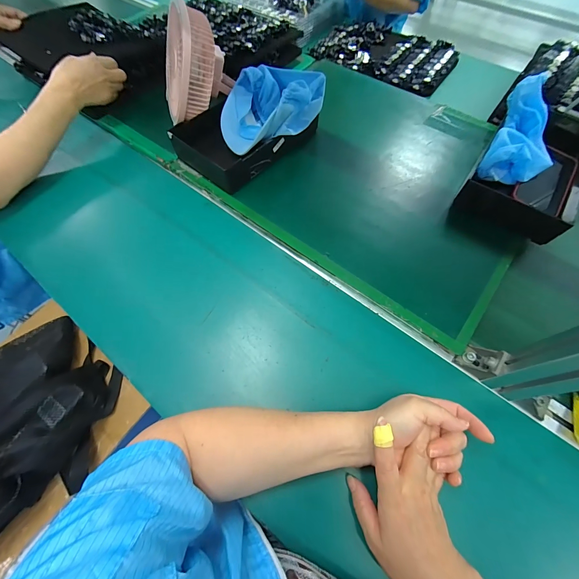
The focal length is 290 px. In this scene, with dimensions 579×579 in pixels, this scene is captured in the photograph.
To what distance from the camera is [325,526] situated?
0.32 metres

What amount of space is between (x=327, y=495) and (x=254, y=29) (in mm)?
913

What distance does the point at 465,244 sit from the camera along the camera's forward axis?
48.3 centimetres

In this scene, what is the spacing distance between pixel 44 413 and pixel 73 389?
4.9 cm

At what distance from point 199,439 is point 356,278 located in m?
0.30

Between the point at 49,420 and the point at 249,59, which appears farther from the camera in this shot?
the point at 249,59

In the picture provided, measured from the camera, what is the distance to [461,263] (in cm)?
46.2

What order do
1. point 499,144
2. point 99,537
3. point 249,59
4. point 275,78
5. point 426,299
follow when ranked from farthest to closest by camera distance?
point 249,59 > point 275,78 > point 499,144 > point 426,299 > point 99,537

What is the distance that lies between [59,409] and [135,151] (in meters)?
0.50

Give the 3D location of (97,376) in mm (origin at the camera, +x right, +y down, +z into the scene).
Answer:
(-355, 161, 528)

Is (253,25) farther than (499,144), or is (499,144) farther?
(253,25)

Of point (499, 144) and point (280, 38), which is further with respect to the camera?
point (280, 38)

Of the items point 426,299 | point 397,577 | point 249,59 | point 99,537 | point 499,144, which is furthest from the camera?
point 249,59

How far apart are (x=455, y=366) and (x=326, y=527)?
259mm

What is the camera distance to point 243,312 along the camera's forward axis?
44.7 cm

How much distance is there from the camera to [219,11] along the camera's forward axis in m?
0.71

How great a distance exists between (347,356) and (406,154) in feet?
1.42

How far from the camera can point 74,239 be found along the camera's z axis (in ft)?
1.72

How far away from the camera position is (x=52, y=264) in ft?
1.62

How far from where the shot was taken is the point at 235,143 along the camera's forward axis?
1.828 ft

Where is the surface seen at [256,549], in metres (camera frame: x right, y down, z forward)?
(-0.032, 0.245, 0.269)

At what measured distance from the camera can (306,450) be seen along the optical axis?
12.05 inches

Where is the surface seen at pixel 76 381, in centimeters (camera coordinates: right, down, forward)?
(-37.3, 16.1, 50.0)
